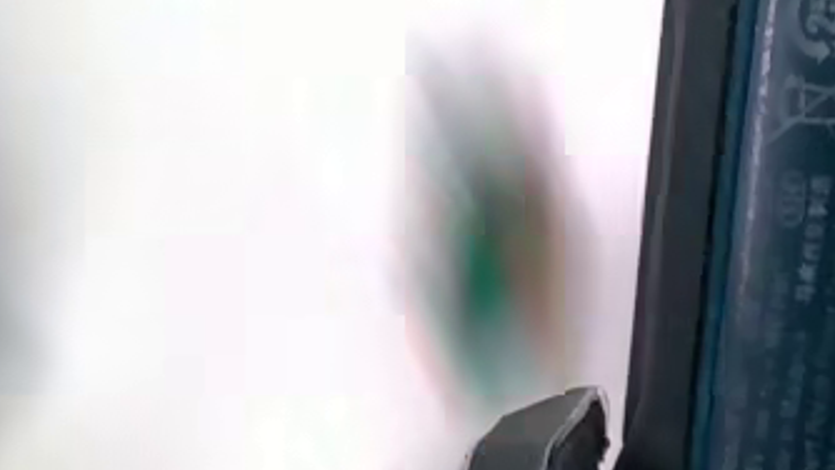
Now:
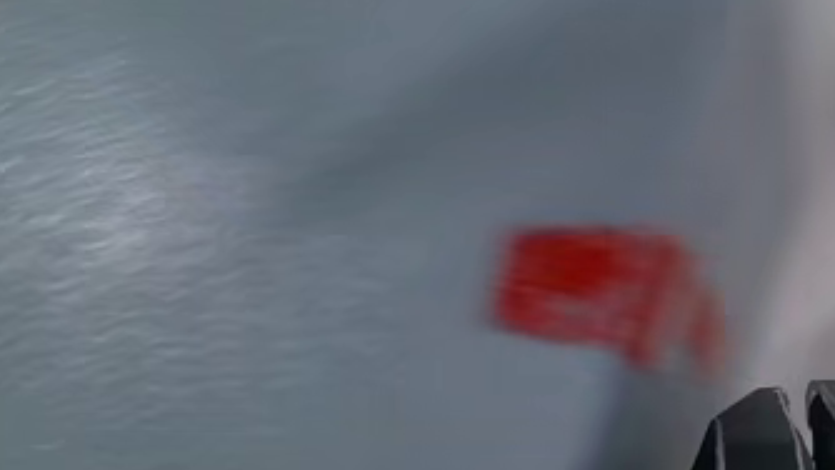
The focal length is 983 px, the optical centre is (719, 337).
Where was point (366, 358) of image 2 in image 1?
out of view
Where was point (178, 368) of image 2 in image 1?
out of view
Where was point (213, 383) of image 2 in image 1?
out of view
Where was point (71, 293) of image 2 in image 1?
out of view
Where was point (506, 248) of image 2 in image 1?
out of view
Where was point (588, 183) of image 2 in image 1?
out of view
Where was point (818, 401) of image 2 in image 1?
on the gripper
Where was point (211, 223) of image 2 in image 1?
out of view
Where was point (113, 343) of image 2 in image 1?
out of view
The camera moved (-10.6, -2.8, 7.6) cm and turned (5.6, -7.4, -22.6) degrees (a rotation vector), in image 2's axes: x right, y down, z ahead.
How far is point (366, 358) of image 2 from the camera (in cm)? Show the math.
Same point in image 1: out of view, so can't triangulate
Depth by eye ≈ 8.4 cm
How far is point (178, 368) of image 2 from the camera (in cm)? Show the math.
Same point in image 1: out of view, so can't triangulate
Depth by eye ≈ 8.5 cm
